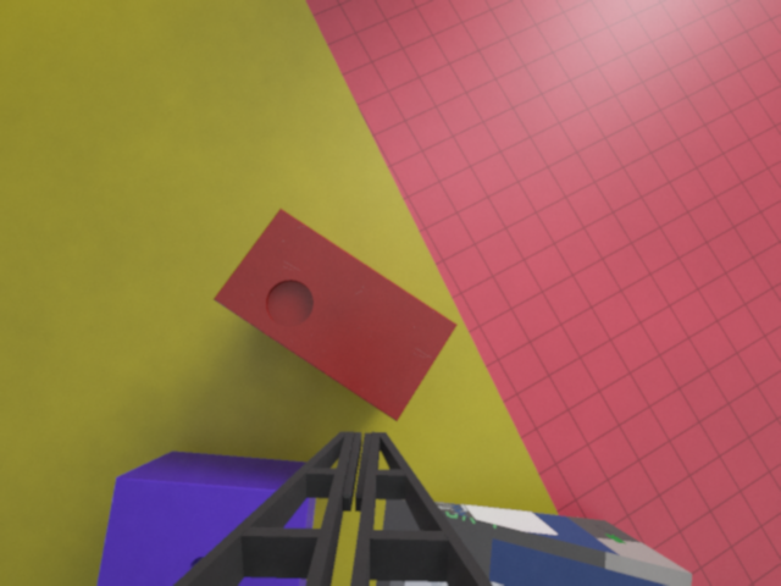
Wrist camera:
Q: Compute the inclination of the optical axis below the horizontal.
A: 80 degrees
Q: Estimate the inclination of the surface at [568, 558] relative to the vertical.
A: 61 degrees
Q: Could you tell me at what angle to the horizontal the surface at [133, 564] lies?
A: 0 degrees
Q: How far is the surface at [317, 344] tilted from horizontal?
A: 0 degrees
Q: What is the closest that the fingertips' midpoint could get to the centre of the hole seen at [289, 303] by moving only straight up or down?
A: 2 in
